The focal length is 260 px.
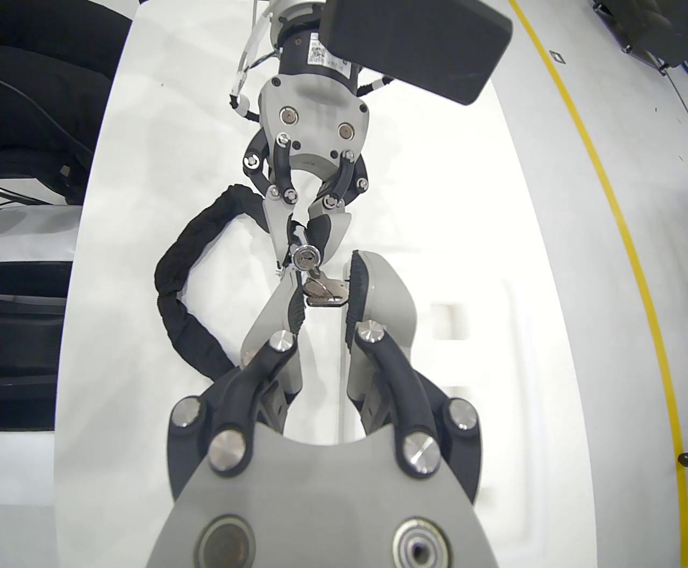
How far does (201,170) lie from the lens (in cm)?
31.1

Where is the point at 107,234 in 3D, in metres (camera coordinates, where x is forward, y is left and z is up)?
(0.275, 0.253, 0.047)

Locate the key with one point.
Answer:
(325, 292)

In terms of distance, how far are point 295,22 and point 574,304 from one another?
1.508m

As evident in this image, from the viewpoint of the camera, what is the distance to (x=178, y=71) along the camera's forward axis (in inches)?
13.44

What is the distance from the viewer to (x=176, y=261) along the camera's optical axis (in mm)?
263

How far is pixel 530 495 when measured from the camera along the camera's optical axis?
0.236 meters

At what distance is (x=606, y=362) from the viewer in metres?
1.070

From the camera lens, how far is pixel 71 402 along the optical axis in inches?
9.14

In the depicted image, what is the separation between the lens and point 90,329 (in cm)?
25.1

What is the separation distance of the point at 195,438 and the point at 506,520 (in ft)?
1.094

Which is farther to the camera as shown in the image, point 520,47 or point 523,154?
point 520,47

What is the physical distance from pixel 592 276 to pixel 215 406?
1708 mm

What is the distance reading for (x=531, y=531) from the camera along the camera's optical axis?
8.90 inches

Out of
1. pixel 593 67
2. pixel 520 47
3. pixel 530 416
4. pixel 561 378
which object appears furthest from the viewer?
pixel 593 67

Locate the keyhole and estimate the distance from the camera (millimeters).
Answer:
(307,257), 168 millimeters

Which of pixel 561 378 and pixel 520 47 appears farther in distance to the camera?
pixel 520 47

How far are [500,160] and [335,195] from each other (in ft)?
1.196

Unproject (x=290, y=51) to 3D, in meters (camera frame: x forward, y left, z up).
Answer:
(0.160, 0.029, 0.148)
